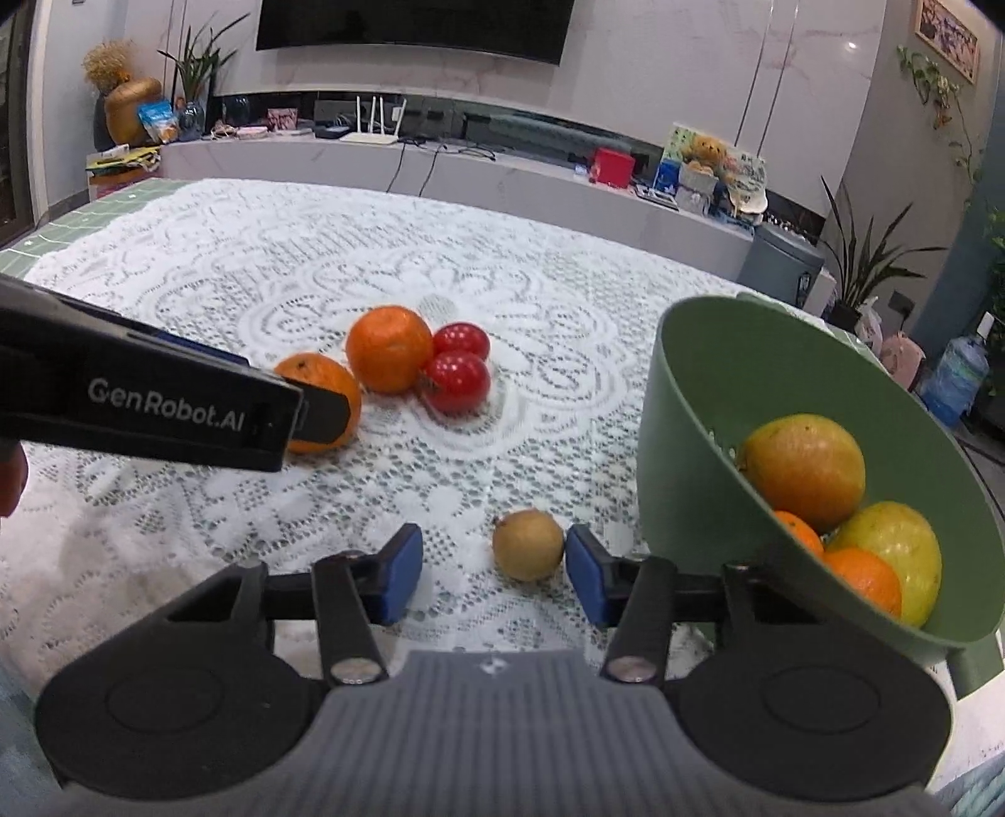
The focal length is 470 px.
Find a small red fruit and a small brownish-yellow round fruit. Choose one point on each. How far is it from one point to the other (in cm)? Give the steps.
Small red fruit: at (455, 381), depth ≈ 21.6 cm
Small brownish-yellow round fruit: at (528, 540), depth ≈ 15.5 cm
Offset in the image plane ≈ 6.5 cm
Depth offset = 21.6 - 15.5 = 6.1 cm
Distance = √(offset in the image plane² + depth offset²) = √(6.5² + 6.1²) = 8.9 cm
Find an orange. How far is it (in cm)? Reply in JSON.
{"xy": [389, 344], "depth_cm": 21.2}
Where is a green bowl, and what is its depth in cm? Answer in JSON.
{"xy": [734, 364], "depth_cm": 22.3}
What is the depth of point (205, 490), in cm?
16.7
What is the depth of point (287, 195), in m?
0.482
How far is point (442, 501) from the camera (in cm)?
18.9
